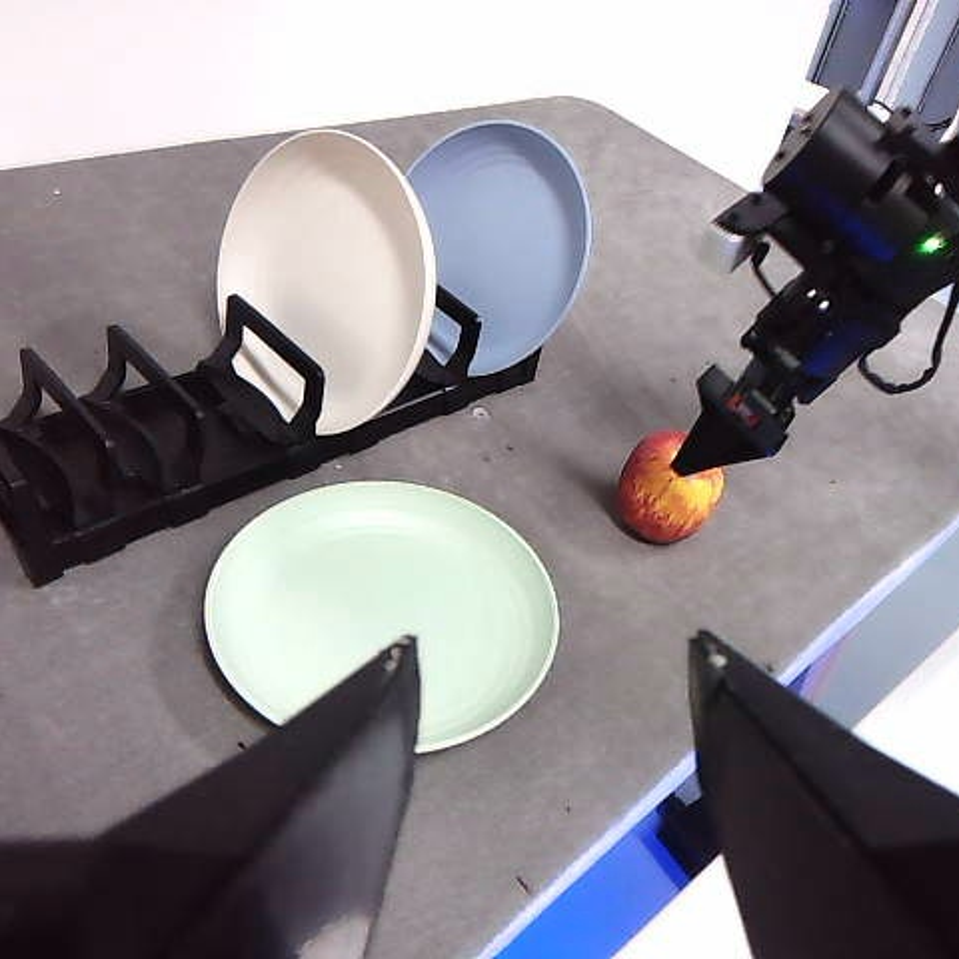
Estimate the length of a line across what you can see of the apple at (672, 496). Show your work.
Actual size ≈ 6.9 cm
Edges: (631, 454), (701, 525)
Size in pixels = sqrt((701 - 631)^2 + (525 - 454)^2) = 100 px
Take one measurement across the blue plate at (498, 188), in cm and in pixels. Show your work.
Actual size ≈ 18.4 cm
Edges: (474, 124), (546, 338)
Size in pixels = sqrt((546 - 474)^2 + (338 - 124)^2) = 226 px
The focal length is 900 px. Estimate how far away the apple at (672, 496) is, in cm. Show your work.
Distance from the camera = focal length * actual size / size in pixels = 900 * 6.9 / 100 = 62.1 cm
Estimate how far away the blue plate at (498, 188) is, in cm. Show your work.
Distance from the camera = focal length * actual size / size in pixels = 900 * 18.4 / 226 = 73.3 cm
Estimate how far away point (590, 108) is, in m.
1.260
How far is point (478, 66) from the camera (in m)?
1.152
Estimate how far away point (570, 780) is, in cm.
49.6
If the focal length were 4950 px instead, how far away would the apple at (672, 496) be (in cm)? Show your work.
Distance from the camera = focal length * actual size / size in pixels = 4950 * 6.9 / 100 = 341.6 cm
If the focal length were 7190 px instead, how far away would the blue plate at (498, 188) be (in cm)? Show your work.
Distance from the camera = focal length * actual size / size in pixels = 7190 * 18.4 / 226 = 585.4 cm
